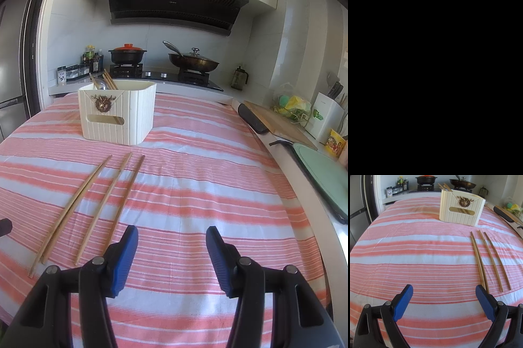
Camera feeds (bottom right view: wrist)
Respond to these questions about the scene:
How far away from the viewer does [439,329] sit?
104 millimetres

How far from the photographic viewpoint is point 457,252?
8.14 inches

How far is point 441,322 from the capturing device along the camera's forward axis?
11.1 cm

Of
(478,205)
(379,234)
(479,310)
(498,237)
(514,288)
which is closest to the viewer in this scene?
(479,310)

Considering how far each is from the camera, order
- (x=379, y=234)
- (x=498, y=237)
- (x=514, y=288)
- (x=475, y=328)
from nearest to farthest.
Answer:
(x=475, y=328)
(x=514, y=288)
(x=379, y=234)
(x=498, y=237)

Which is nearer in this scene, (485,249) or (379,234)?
(485,249)

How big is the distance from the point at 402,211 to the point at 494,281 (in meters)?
0.487

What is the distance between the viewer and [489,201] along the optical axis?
717mm

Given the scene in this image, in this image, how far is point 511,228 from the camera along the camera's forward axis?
1.234 feet

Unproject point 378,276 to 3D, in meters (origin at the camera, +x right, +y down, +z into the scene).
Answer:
(-0.131, 0.033, 0.155)

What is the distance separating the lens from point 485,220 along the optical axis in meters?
0.355

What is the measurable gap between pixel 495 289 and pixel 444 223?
10.70 inches

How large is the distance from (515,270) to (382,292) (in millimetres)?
359

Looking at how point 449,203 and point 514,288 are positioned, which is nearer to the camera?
point 514,288

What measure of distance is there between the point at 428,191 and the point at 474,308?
877mm

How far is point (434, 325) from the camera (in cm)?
10.9

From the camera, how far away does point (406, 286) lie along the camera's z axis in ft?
0.339

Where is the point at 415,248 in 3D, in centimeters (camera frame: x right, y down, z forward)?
(-5.4, -3.4, 21.0)

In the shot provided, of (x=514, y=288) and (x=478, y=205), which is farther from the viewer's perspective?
(x=478, y=205)

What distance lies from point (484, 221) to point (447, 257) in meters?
0.319

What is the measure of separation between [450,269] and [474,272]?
0.055 m

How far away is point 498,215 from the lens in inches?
19.20

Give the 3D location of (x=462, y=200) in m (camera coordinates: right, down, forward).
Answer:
(0.081, -0.204, 0.219)
